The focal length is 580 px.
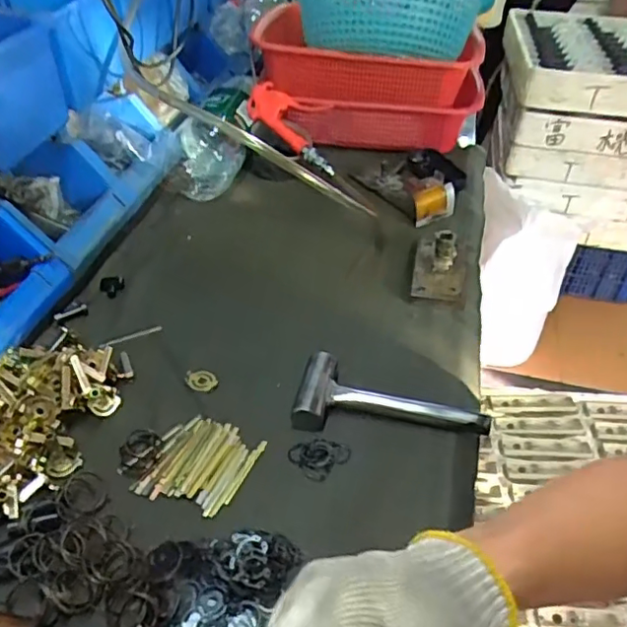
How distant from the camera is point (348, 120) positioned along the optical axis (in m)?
0.923

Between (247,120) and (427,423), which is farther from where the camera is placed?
(247,120)

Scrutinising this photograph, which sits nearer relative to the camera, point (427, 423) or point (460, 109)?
point (427, 423)

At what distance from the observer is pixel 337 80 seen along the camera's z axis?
93.4 cm

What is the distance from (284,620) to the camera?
0.254 metres

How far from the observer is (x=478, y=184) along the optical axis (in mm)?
904

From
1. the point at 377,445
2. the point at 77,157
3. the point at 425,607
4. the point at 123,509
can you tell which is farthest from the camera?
the point at 77,157

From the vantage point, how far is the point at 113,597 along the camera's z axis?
1.383 ft

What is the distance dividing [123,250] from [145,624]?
0.465m

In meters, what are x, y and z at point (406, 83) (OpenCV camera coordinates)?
(0.141, -0.349, 0.886)

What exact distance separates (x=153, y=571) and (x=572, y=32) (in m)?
1.907

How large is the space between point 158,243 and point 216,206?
0.122 meters

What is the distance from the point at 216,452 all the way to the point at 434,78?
640 millimetres

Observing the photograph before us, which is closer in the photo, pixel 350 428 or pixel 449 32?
pixel 350 428

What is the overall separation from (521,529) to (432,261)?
0.418m

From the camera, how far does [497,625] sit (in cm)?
27.8

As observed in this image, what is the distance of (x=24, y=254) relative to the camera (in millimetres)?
640

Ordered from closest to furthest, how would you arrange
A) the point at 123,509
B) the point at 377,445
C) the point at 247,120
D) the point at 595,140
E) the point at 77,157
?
1. the point at 123,509
2. the point at 377,445
3. the point at 77,157
4. the point at 247,120
5. the point at 595,140

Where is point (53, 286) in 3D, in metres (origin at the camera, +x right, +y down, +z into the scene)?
(-0.280, -0.029, 0.630)

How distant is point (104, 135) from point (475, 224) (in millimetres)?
545

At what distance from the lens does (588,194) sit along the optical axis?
5.217 feet

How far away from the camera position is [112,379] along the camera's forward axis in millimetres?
576

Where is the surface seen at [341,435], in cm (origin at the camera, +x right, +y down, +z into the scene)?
(2.5, 11.0, 53.0)
